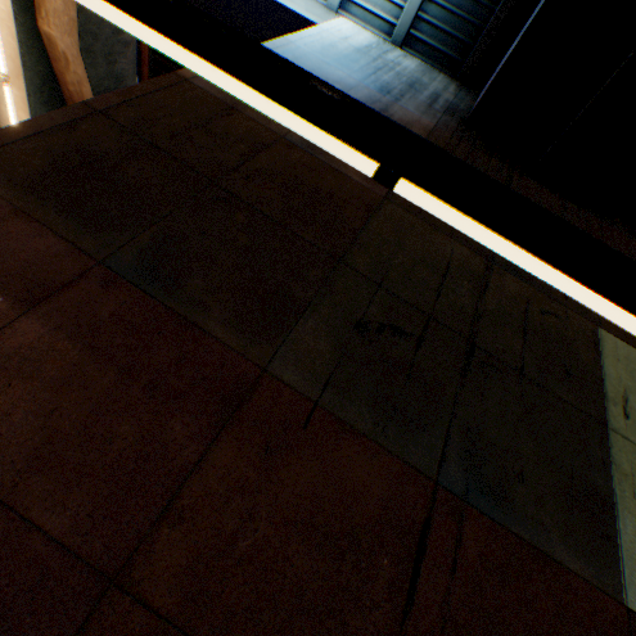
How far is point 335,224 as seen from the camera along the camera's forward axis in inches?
175

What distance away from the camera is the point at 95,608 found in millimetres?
2056

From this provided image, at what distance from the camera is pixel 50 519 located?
7.13 feet

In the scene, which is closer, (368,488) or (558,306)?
(368,488)

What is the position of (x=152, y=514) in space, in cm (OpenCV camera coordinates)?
(-92, 108, 235)

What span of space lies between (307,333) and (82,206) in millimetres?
2192

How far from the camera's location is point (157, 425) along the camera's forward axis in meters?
2.62

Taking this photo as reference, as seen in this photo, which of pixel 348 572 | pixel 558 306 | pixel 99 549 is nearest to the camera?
pixel 99 549

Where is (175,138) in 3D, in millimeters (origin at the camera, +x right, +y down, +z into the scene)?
(-1571, -1986, 4348)

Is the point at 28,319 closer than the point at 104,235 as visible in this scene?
Yes

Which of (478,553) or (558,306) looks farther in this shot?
(558,306)

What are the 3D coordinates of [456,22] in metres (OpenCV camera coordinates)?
(3.07, -6.55, 8.70)

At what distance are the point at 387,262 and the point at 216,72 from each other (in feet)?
8.73

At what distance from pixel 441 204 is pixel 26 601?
2777mm

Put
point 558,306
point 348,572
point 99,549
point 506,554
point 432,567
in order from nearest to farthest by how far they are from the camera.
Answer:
point 99,549 < point 348,572 < point 432,567 < point 506,554 < point 558,306

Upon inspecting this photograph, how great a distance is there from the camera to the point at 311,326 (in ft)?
11.5

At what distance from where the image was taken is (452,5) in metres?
8.51

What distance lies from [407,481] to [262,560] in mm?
1138

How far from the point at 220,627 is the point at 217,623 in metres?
0.02

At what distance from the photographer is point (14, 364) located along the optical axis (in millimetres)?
2515

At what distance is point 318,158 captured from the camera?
16.8 feet

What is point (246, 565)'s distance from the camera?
2.38 metres

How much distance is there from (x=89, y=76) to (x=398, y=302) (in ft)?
39.5
